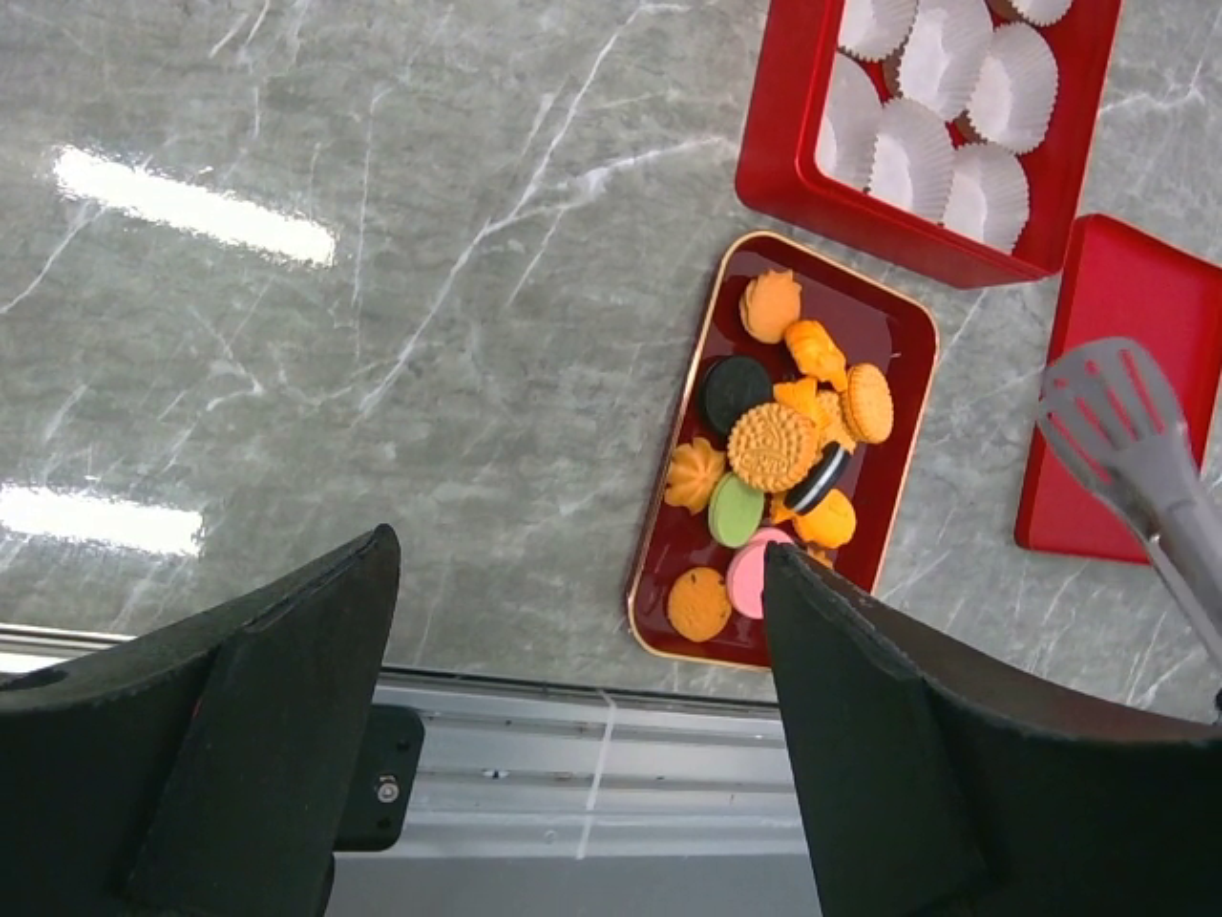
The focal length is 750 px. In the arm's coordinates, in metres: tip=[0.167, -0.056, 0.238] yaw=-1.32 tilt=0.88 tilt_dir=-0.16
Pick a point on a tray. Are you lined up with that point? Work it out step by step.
Tray: pixel (884, 329)
Going straight down, the gripper lands at: (391, 457)
Error right in the image ~ 0.302 m
Error up in the image ~ 0.073 m
Image right, in the arm's axes = (cos(yaw), sin(yaw)) = (cos(-1.32), sin(-1.32)) = (0.248, -0.969)
Image up, in the arm's axes = (-sin(yaw), cos(yaw)) = (0.969, 0.248)
Move = error right * image right + error up * image up = 0.302 * (0.248, -0.969) + 0.073 * (0.969, 0.248) = (0.146, -0.275) m
Target = tip + move = (0.167, -0.056) + (0.146, -0.275) = (0.313, -0.331) m
Length of the move = sqrt(0.146**2 + (-0.275)**2) = 0.311 m
Lined up (within 0.02 m)? 0.311 >= 0.02, so no
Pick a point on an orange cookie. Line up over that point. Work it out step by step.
Orange cookie: pixel (697, 606)
Going straight down, the gripper lands at: (391, 457)
Error right in the image ~ 0.167 m
Error up in the image ~ -0.089 m
Image right, in the arm's axes = (cos(yaw), sin(yaw)) = (cos(-1.32), sin(-1.32)) = (0.248, -0.969)
Image up, in the arm's axes = (-sin(yaw), cos(yaw)) = (0.969, 0.248)
Move = error right * image right + error up * image up = 0.167 * (0.248, -0.969) + (-0.089) * (0.969, 0.248) = (-0.045, -0.184) m
Target = tip + move = (0.167, -0.056) + (-0.045, -0.184) = (0.122, -0.240) m
Length of the move = sqrt((-0.045)**2 + (-0.184)**2) = 0.189 m
Already lined up (within 0.02 m)? 0.189 >= 0.02, so no
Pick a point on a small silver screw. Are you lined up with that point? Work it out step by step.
Small silver screw: pixel (388, 784)
Going straight down, the gripper lands at: (391, 457)
Error right in the image ~ -0.006 m
Error up in the image ~ -0.163 m
Image right, in the arm's axes = (cos(yaw), sin(yaw)) = (cos(-1.32), sin(-1.32)) = (0.248, -0.969)
Image up, in the arm's axes = (-sin(yaw), cos(yaw)) = (0.969, 0.248)
Move = error right * image right + error up * image up = -0.006 * (0.248, -0.969) + (-0.163) * (0.969, 0.248) = (-0.159, -0.035) m
Target = tip + move = (0.167, -0.056) + (-0.159, -0.035) = (0.008, -0.091) m
Length of the move = sqrt((-0.159)**2 + (-0.035)**2) = 0.163 m
Lined up (within 0.02 m)? 0.163 >= 0.02, so no
